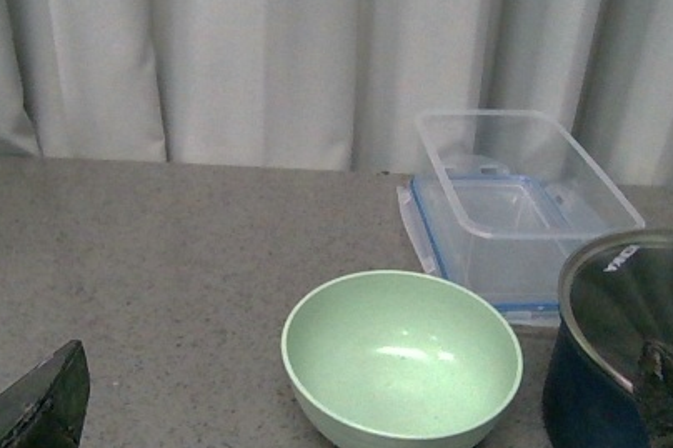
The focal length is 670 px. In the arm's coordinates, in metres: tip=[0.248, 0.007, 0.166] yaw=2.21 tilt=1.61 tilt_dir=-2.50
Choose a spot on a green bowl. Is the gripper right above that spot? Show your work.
Green bowl: at (402, 362)
Going straight down, the gripper lands: below the image
Gap right in the image ~ 0.057 m
Gap up in the image ~ 0.256 m
Image right, in the arm's axes = (cos(yaw), sin(yaw)) = (cos(2.21), sin(2.21)) = (-0.597, 0.803)
Image up, in the arm's axes = (-sin(yaw), cos(yaw)) = (-0.803, -0.597)
Move = gap right * image right + gap up * image up = 0.057 * (-0.597, 0.803) + 0.256 * (-0.803, -0.597) = (-0.240, -0.107) m
Goal = tip + move = (0.248, 0.007) + (-0.240, -0.107) = (0.008, -0.100) m
Length of the move = sqrt((-0.240)**2 + (-0.107)**2) = 0.263 m
Lined up (within 0.02 m)? 0.263 >= 0.02, so no
